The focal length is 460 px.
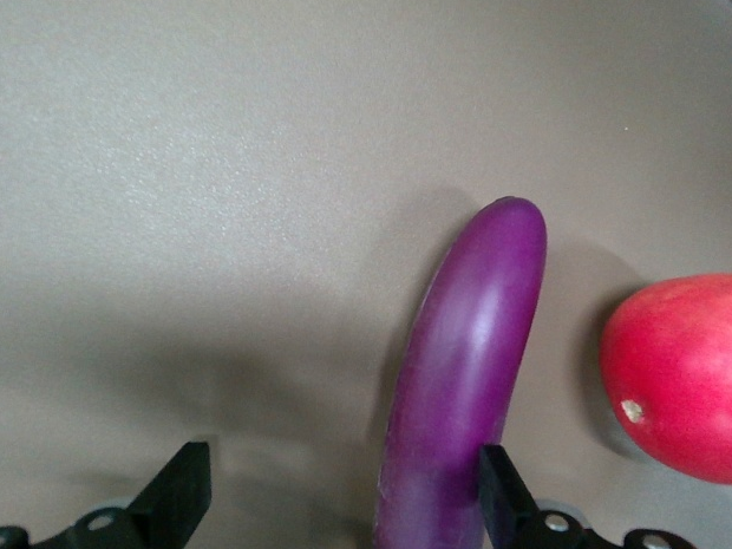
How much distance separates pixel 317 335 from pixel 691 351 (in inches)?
5.00

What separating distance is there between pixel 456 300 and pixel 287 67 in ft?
0.328

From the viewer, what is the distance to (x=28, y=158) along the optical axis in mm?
140

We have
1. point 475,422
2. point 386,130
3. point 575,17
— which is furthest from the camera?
point 575,17

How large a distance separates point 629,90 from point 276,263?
0.577 feet

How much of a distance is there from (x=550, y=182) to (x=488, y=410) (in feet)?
0.341

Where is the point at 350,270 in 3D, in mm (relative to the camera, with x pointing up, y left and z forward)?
(1, 6, 169)

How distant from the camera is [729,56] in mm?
220

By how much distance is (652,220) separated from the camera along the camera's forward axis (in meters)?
0.210

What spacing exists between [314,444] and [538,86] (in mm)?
170

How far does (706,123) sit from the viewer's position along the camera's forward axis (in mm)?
218

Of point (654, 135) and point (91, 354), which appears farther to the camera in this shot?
point (654, 135)

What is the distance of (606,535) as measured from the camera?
20.7 centimetres

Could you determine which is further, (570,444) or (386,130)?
(570,444)

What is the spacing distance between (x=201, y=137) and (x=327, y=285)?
0.066 meters

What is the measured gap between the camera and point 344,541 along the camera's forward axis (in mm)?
169

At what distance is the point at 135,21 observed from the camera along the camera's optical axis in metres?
0.148

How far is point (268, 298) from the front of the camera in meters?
0.161

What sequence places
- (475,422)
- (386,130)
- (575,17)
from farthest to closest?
(575,17)
(386,130)
(475,422)

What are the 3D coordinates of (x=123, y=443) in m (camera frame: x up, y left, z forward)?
(-0.055, 0.079, 0.149)

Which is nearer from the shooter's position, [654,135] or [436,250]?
[436,250]

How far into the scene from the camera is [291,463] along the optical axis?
6.43 inches

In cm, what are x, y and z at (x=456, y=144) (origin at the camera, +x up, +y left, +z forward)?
(5.1, -3.6, 18.1)
